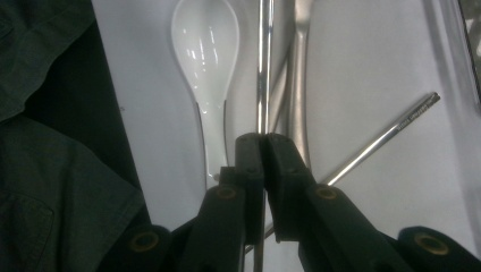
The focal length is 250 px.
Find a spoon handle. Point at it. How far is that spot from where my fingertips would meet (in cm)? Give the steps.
Where the fingertips would meet: at (259, 150), depth ≈ 11.2 cm
Spoon handle: at (211, 111), depth ≈ 16.0 cm
Ahead = object depth - fingertip depth = 16.0 - 11.2 = 4.8 cm
Right of the fingertips ≈ -2.7 cm
Down from the fingertips ≈ -2.2 cm
Distance = sqrt(ahead^2 + right^2 + down^2) = sqrt(4.8^2 + (-2.7)^2 + (-2.2)^2) = 5.9 cm
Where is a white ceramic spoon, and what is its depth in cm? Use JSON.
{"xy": [204, 19], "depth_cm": 15.2}
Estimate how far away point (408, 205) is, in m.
0.181
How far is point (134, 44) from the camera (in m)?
0.168
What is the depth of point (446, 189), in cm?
18.2
